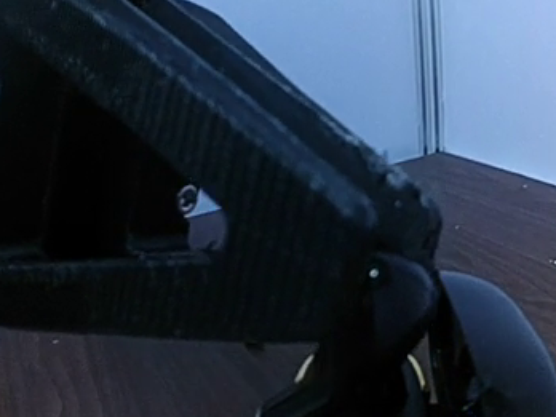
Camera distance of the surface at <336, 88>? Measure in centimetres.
In camera coordinates, the surface at <336, 88> has a depth of 78 centimetres.
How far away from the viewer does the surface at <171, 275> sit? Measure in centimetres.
In camera coordinates, the surface at <171, 275> has a depth of 6 centimetres.
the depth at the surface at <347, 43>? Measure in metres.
The estimated depth of the surface at <347, 43> from the camera is 0.77 metres.
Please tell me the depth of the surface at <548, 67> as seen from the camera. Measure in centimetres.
From the lens, the surface at <548, 67> is about 63 centimetres away.
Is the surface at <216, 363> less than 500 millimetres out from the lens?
Yes
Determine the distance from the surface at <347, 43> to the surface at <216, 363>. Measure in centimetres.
The surface at <347, 43> and the surface at <216, 363> are 54 centimetres apart.
